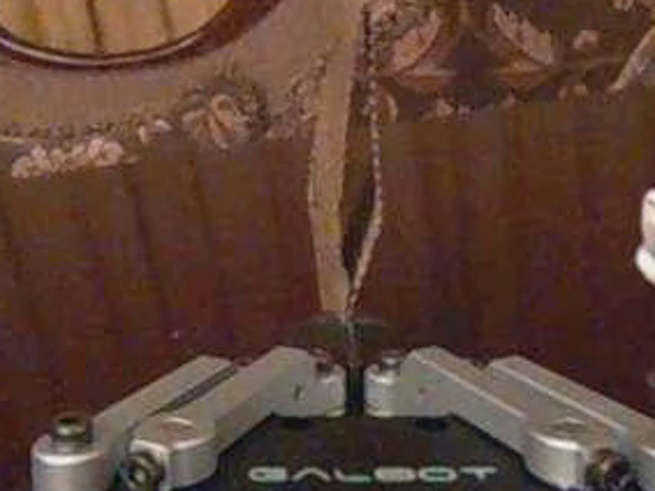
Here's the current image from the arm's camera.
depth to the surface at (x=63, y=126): 1.5 metres
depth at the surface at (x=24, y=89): 1.6 metres
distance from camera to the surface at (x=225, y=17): 1.7 metres
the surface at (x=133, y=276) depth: 0.4 metres
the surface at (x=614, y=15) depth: 1.3 metres
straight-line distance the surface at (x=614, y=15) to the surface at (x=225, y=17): 0.7 metres
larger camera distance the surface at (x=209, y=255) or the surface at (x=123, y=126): the surface at (x=123, y=126)
